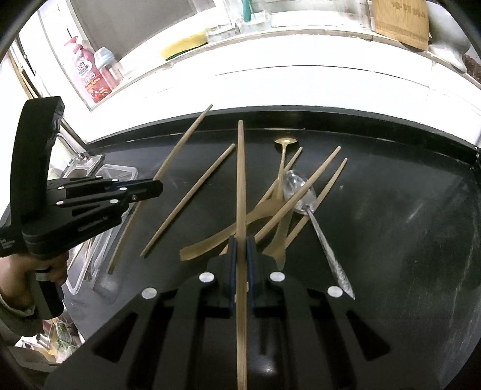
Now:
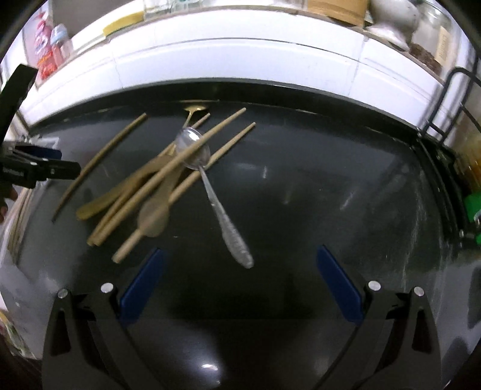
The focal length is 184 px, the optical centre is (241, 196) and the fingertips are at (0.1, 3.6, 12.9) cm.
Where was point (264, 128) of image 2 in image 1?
[355, 163]
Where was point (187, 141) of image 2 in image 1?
[293, 185]
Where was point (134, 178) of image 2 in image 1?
[244, 223]
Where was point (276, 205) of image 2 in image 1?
[372, 242]
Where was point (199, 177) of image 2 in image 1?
[308, 221]
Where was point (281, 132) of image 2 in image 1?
[370, 166]
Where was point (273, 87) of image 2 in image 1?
[356, 117]
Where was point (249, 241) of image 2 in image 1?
[350, 277]
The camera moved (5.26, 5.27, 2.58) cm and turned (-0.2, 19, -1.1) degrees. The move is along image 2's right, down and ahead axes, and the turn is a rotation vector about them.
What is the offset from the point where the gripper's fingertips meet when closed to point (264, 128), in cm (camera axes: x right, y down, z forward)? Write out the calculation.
In image 1: (355, 163)
Lens distortion: significant, but it mostly cancels in the depth
Without the rotation = (355, 163) rotated by (0.2, -19, 1.1) degrees = (283, 168)
Disparity in y = 168 - 128 = 40 px
Pixels from centre = 168 - 196 = -28 px
Depth = (focal length × move down - pixels from centre × move ahead) / disparity = (184 × 5.27 - (-28) × 2.58) / 40 = (969.68 - (-72.24)) / 40 = 1041.92 / 40 = 26.0 cm
Right of the camera ≈ 3.5 cm
Down from the camera ≈ -10.1 cm
Offset = (right, down, depth) - fingertips = (3.5, -10.1, 26.0) - (0.1, 3.6, 12.9) = (3.4, -13.7, 13.1) cm
Between the fingers? no
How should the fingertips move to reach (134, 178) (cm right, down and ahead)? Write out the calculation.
In image 1: (244, 223)
Lens distortion: too large to triangulate
Estimated depth ≈ 19.1 cm
Right of the camera ≈ -12.7 cm
Down from the camera ≈ -2.2 cm
Offset = (right, down, depth) - fingertips = (-12.7, -2.2, 19.1) - (0.1, 3.6, 12.9) = (-12.8, -5.8, 6.2) cm
Between the fingers? no
